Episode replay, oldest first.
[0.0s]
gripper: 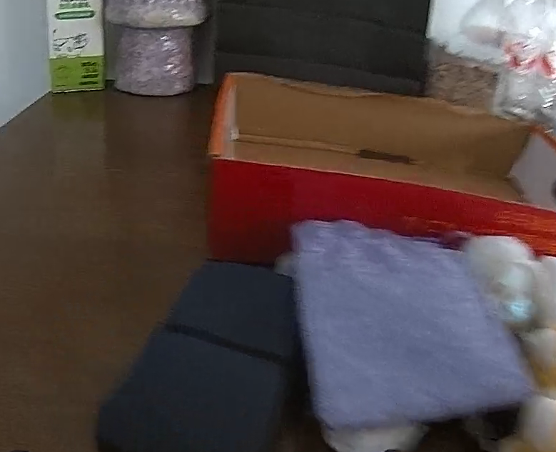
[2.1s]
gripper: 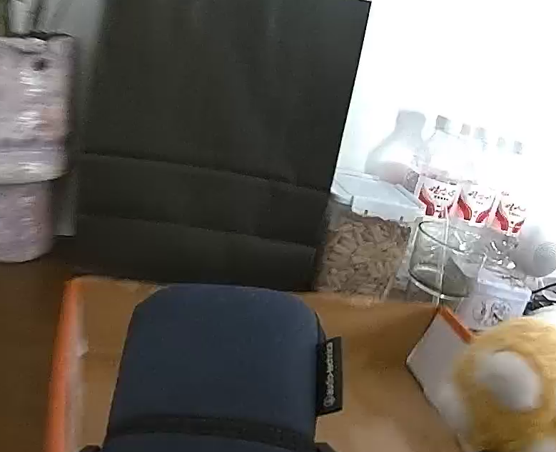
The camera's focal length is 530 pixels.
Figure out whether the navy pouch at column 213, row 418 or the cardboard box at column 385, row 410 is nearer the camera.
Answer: The navy pouch is closest.
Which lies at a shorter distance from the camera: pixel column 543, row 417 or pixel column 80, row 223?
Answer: Going with pixel column 543, row 417.
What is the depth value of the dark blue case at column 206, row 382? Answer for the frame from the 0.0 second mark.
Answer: Roughly 216 millimeters from the viewpoint.
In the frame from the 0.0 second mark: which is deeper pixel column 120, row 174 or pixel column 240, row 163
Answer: Pixel column 120, row 174 is further away.
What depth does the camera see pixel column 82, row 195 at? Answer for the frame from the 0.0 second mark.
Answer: Somewhere near 409 millimeters.
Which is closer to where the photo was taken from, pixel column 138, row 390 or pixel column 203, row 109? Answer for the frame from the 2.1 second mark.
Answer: That would be pixel column 138, row 390.
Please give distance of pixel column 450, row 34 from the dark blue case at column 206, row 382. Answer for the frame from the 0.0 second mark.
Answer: Somewhere around 688 millimeters.
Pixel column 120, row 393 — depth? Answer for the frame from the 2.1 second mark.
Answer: Around 142 millimeters.
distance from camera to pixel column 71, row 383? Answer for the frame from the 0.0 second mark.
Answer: About 237 millimeters.
